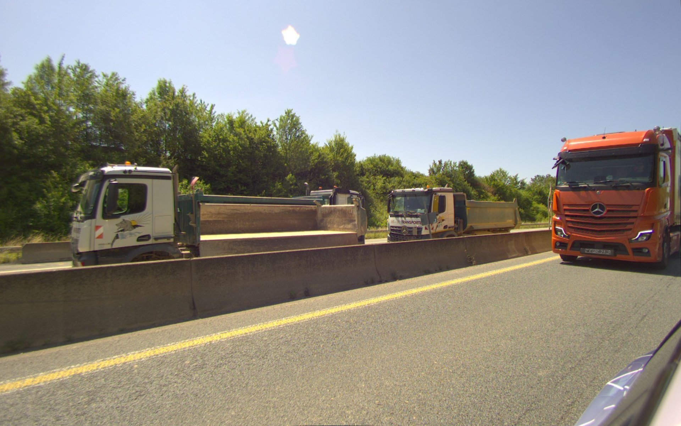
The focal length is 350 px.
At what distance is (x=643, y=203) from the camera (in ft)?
29.7

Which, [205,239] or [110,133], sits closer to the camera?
[205,239]

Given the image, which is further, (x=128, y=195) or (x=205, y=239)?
(x=128, y=195)

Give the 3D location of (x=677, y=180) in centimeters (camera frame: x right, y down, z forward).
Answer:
(1006, -81, 1036)

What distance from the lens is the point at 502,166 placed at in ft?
237

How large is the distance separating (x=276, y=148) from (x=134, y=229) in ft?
93.7

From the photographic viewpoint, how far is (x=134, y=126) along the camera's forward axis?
2948 centimetres

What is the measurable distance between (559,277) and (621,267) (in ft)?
9.65

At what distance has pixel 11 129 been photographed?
22488mm

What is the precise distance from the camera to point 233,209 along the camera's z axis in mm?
12417

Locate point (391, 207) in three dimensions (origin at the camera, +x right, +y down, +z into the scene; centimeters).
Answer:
(243, -6, 1555)

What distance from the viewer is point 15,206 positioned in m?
22.4

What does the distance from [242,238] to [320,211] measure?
17.1ft

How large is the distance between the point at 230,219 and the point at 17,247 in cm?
1293

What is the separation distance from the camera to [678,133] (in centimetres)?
1053

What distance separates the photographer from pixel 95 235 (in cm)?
792

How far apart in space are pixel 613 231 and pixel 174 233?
40.9 feet

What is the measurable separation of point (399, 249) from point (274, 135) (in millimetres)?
30491

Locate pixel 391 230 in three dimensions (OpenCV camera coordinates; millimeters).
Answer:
(2397, 890, 15278)

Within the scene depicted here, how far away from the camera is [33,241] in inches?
698

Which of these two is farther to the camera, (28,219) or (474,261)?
(28,219)

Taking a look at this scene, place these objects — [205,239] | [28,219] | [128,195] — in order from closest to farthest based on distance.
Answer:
[205,239], [128,195], [28,219]

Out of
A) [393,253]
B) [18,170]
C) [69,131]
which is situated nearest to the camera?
[393,253]
